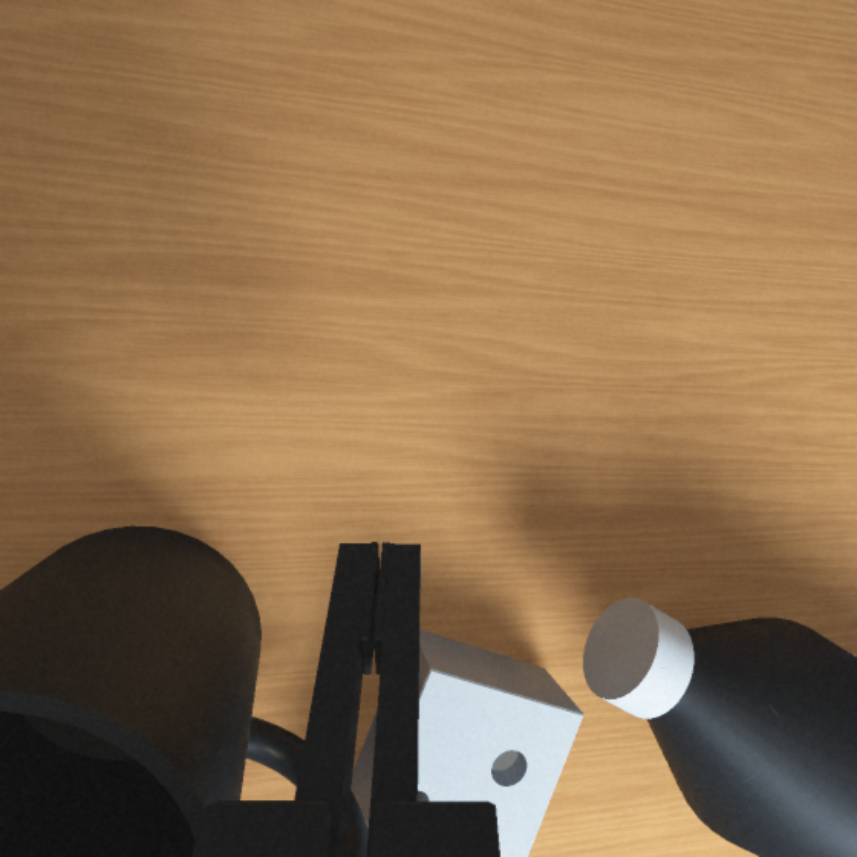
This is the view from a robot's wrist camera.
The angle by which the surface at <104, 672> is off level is 90 deg.
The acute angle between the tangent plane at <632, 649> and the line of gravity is 0 deg.
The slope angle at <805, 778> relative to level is 30 deg.
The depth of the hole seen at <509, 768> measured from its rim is 0.3 inches.
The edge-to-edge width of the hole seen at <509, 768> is 0.4 inches.
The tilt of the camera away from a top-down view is 13 deg.
